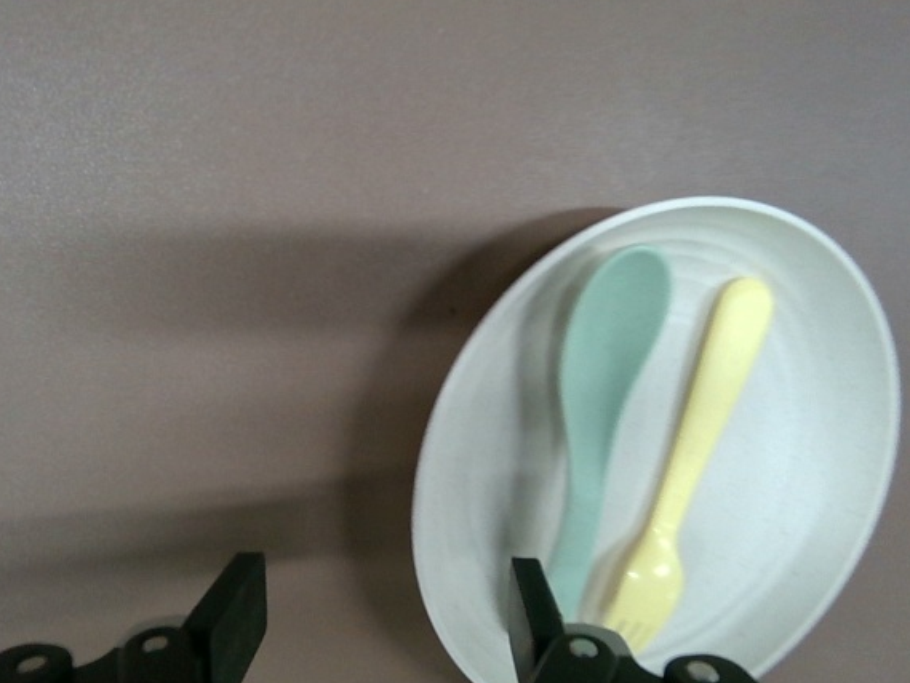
**Question:** If someone wants to set a spoon beside the fork @ (650, 586) on the side opposite the gripper, which side, left or right, in the camera's view should they use?
**Answer:** Right

**Question:** If the plate @ (792, 493) were pushed directly toward the centre of the photo, which way would it move in the image, right or left?
**Answer:** Left

**Question:** Going by the picture, should the plate @ (792, 493) be shifted right or left to make it less off-centre?
**Answer:** Left

**Question:** Which side edge of the image is the fork @ (650, 586) not close to, left or right?
**Answer:** Left

